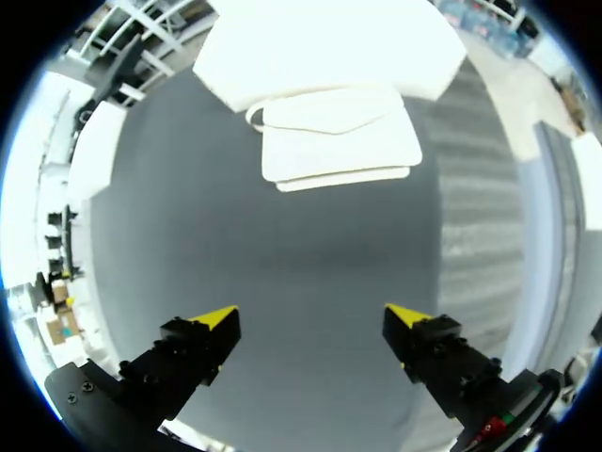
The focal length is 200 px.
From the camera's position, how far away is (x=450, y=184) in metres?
0.250

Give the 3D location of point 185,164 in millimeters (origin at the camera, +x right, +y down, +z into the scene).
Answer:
(-257, -143, 336)

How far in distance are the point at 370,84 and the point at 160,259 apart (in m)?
0.536

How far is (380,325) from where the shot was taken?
271mm

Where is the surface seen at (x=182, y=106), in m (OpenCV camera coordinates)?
(-0.320, -0.315, 0.344)

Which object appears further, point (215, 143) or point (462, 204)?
point (215, 143)

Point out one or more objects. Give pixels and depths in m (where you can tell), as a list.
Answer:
- dark grey cloth-covered table [282, 265]: 0.299 m
- flat white flap-fronted bag [333, 137]: 0.219 m
- white block [329, 42]

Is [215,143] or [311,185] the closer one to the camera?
[311,185]

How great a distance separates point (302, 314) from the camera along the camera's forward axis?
0.294 meters

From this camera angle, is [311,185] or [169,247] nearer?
[311,185]

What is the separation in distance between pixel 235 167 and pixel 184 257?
201mm

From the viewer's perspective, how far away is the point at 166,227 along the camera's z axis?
0.346 meters

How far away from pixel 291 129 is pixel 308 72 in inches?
4.28

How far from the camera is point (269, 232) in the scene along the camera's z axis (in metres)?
0.302

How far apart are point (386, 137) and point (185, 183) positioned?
363 mm

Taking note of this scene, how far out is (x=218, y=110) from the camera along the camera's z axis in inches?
12.67

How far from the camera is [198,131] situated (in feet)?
1.085

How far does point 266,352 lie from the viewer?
30.6 cm
